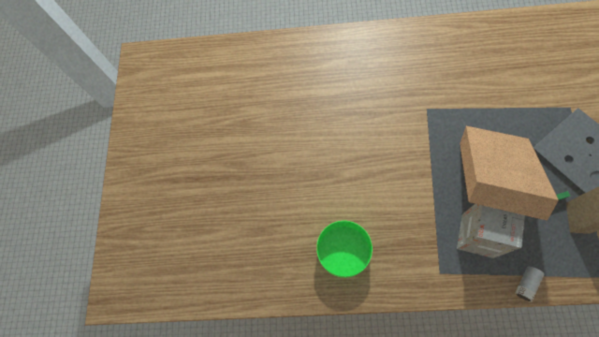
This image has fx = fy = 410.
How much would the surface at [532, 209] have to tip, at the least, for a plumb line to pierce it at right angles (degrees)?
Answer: 50
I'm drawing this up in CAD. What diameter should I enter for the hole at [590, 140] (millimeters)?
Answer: 15
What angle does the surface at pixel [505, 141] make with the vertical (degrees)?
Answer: 50
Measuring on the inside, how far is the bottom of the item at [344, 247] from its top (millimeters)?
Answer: 40
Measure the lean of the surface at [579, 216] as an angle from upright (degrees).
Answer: 0
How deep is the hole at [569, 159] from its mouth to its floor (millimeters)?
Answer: 9
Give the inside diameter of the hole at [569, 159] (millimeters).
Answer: 16
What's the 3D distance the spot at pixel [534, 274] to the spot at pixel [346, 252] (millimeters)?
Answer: 302
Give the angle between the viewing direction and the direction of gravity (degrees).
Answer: 20
